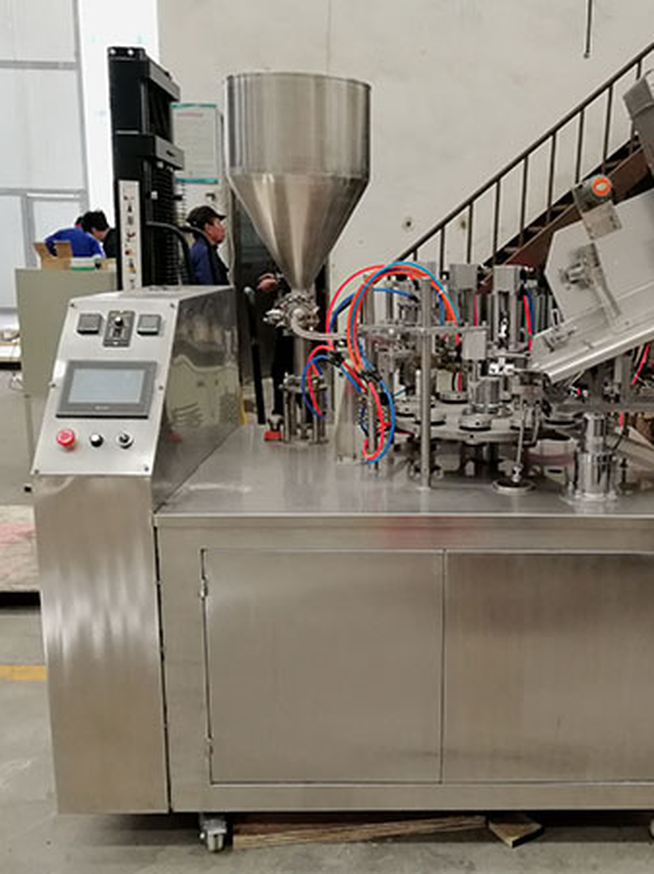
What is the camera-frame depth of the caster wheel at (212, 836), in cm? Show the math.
Edge pixels: (214, 815), (214, 853)
True span across the view ~ 9.1 cm
Apparent span = 853 - 815 = 38 px
Focal length ~ 910 px
Depth = focal length * true span / apparent span = 910 * 9.1 / 38 = 217.9 cm
